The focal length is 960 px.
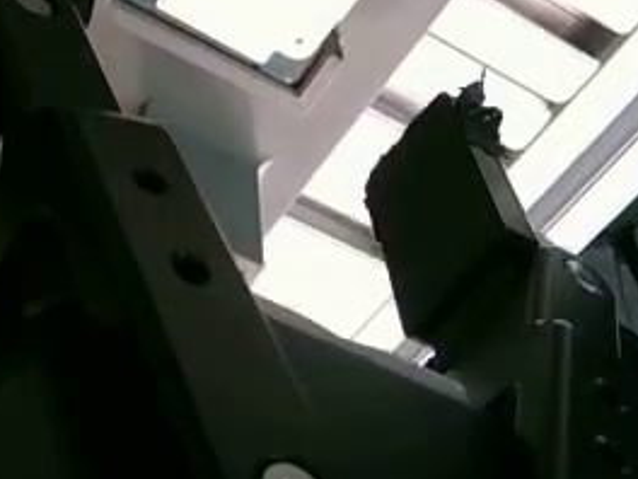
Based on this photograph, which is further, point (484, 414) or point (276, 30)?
point (276, 30)

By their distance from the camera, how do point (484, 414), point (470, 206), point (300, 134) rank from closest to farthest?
point (484, 414) < point (470, 206) < point (300, 134)

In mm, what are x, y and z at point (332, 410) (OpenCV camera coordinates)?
(1, 14, 84)

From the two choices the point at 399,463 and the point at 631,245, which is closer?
the point at 399,463

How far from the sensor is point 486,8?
9.14 inches

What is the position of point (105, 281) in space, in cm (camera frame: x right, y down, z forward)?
(-1.7, 0.3, 7.8)

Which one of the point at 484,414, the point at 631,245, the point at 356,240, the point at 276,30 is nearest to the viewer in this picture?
the point at 484,414

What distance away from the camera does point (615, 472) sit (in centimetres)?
8.9

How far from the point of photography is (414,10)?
0.223 metres

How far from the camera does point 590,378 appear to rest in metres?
0.101

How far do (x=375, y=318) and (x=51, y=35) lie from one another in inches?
7.99

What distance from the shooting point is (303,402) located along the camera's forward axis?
75 mm

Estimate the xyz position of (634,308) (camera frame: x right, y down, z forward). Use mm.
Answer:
(373, 77, 1226)

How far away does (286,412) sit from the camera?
7.3 cm

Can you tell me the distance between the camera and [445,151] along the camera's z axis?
0.466ft

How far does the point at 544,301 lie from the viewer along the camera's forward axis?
11.3cm

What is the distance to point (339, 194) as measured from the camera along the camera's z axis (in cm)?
26.4

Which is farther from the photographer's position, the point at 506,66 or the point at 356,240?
the point at 356,240

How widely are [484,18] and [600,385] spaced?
149 mm

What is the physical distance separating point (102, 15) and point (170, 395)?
163 mm

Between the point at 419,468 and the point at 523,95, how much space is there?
181 mm

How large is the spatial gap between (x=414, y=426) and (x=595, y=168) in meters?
0.194
